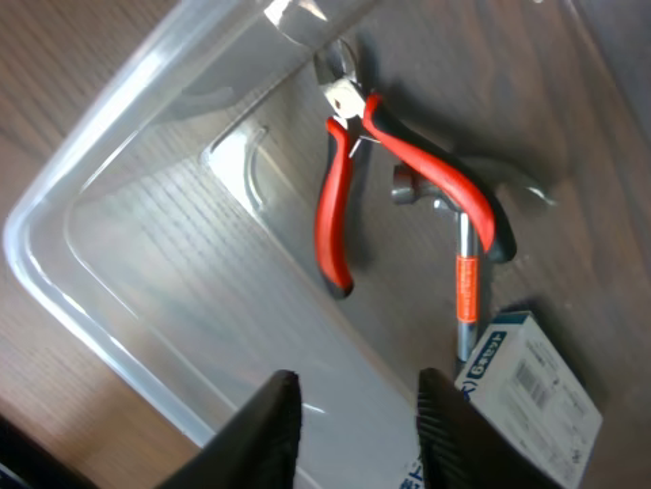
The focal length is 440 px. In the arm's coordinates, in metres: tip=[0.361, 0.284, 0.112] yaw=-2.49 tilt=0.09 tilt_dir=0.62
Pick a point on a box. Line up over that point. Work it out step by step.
Box: at (525, 394)
Where the gripper would land: (377, 210)
Offset right in the image ≈ 0.069 m
Offset up in the image ≈ -0.069 m
Image right, in the arm's axes = (cos(yaw), sin(yaw)) = (cos(-2.49), sin(-2.49)) = (-0.795, -0.606)
Image up, in the arm's axes = (-sin(yaw), cos(yaw)) = (0.606, -0.795)
Move = offset right × image right + offset up × image up = 0.069 × (-0.795, -0.606) + (-0.069) × (0.606, -0.795) = (-0.097, 0.013) m
New position = tip + move = (0.361, 0.284) + (-0.097, 0.013) = (0.264, 0.297) m
Distance to move = √((-0.097)² + 0.013²) = 0.098 m
Already lined up (within 0.02 m)? 0.098 ≥ 0.02, so no
